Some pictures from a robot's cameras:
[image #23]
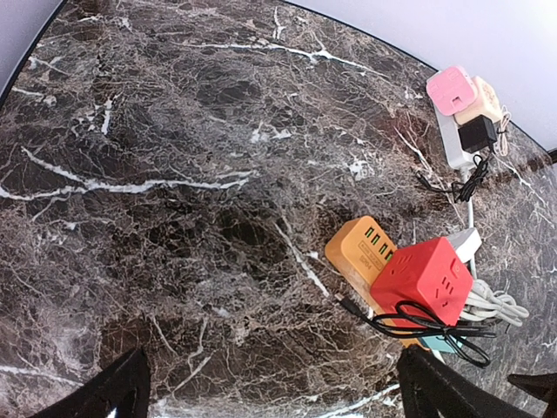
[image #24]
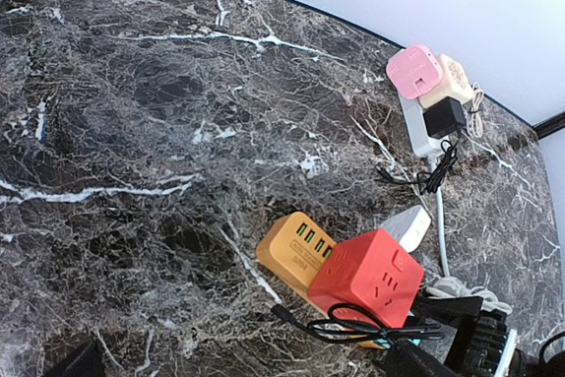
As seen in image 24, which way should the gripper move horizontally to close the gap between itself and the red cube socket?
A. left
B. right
B
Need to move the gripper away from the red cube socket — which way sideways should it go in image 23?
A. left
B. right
A
